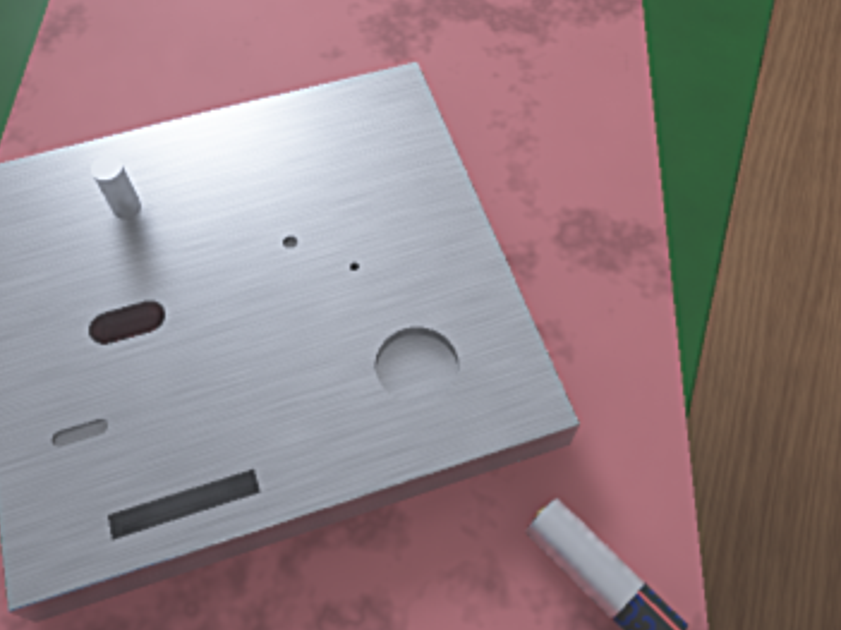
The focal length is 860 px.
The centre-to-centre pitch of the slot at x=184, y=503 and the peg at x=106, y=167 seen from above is 5.5 in.
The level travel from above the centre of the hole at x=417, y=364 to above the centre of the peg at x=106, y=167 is 5.8 in.
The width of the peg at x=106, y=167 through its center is 0.5 in.
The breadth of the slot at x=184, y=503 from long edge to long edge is 0.4 in.
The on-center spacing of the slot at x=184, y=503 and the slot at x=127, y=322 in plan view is 3.2 in.
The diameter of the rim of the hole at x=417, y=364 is 1.3 in.
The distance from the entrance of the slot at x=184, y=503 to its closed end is 0.7 in.
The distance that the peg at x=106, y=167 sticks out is 1.1 in.
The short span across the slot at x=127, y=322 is 0.6 in.
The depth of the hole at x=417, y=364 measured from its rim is 0.3 in.
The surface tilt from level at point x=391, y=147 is 0°.
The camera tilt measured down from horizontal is 62°.
